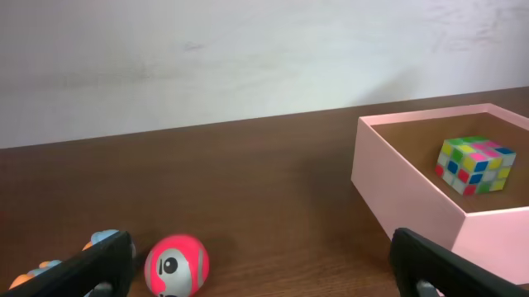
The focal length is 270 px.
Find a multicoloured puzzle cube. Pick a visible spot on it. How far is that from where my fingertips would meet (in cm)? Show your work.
Where the fingertips would meet: pixel (263, 244), depth ~ 9.5 cm
Multicoloured puzzle cube: pixel (474, 161), depth ~ 31.8 cm
Forward = object depth - fingertip depth = 31.8 - 9.5 = 22.3 cm
Right of the fingertips ~ 25.1 cm
Down from the fingertips ~ -1.9 cm
Distance = sqrt(forward**2 + right**2 + down**2) = sqrt(22.3**2 + 25.1**2 + (-1.9)**2) = 33.6 cm
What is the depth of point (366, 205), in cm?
35.1
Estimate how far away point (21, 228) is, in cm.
35.8
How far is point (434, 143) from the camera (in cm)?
36.8
